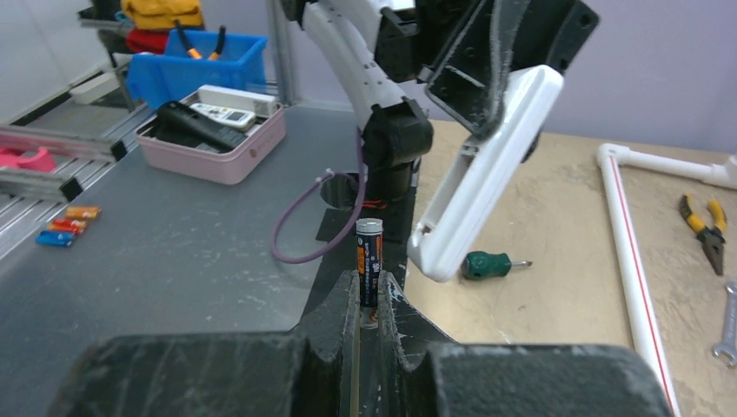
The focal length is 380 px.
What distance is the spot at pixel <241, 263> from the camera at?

478 mm, roughly.

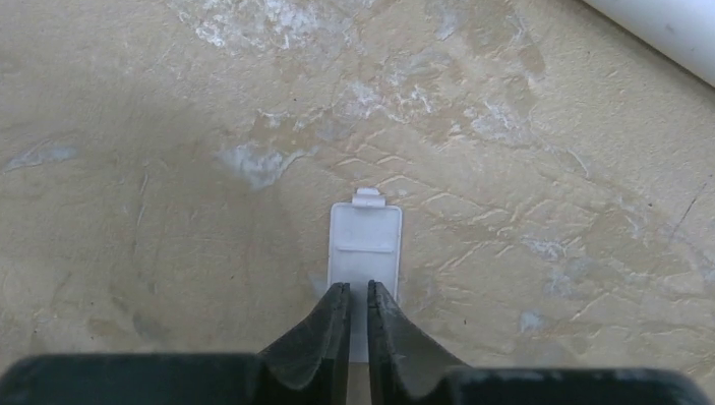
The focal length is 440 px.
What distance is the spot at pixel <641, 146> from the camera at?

150 mm, roughly.

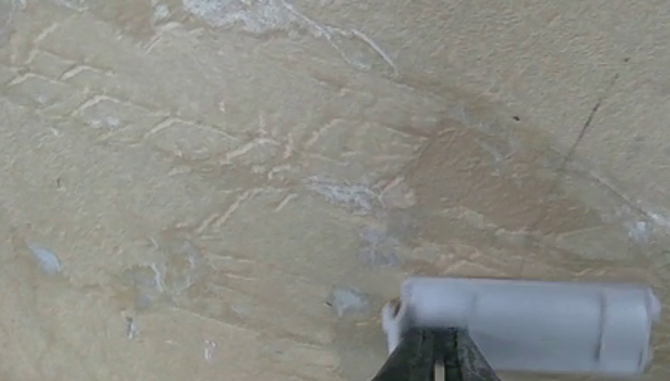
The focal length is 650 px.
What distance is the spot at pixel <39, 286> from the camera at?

176 mm, roughly.

